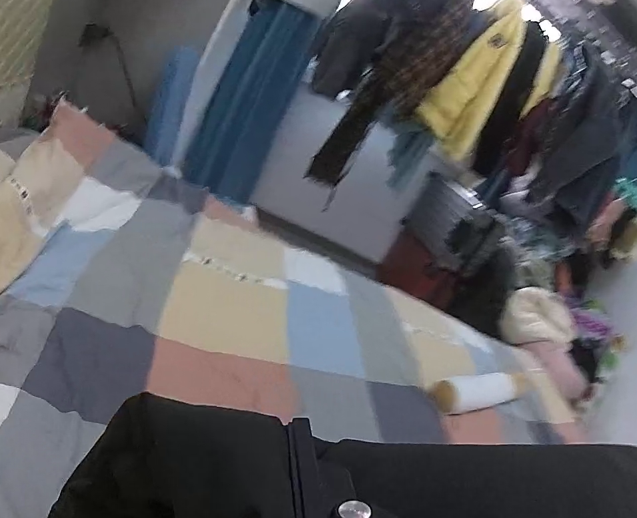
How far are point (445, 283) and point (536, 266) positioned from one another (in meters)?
0.567

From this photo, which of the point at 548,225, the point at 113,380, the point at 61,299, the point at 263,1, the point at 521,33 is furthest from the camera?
the point at 548,225

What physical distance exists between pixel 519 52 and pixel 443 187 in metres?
1.181

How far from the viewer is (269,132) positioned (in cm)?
224.2

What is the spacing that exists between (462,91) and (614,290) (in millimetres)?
1600

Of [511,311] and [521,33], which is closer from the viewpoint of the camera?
[521,33]

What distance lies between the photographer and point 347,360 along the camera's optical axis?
31.87 inches

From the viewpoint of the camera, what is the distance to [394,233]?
8.969 ft

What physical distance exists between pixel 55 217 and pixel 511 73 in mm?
1467

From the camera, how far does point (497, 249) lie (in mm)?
2175

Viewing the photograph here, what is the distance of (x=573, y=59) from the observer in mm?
1429

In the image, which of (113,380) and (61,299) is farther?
(61,299)

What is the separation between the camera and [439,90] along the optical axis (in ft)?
4.358

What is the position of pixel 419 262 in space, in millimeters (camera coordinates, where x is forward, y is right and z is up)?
(2346, 585, -11)

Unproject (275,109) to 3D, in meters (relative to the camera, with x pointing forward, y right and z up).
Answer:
(2.173, -0.222, 0.834)

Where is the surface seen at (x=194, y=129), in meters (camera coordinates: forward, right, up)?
(2.023, -0.629, 0.696)

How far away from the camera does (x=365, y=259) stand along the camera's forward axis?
2.813 metres

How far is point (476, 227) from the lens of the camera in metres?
2.075

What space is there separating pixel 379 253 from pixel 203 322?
86.55 inches

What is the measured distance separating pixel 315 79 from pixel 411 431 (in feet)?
4.854

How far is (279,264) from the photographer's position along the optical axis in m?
0.994

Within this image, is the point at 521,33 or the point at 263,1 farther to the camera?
the point at 263,1

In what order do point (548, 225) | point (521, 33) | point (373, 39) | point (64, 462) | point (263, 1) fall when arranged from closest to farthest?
point (64, 462) → point (521, 33) → point (373, 39) → point (263, 1) → point (548, 225)
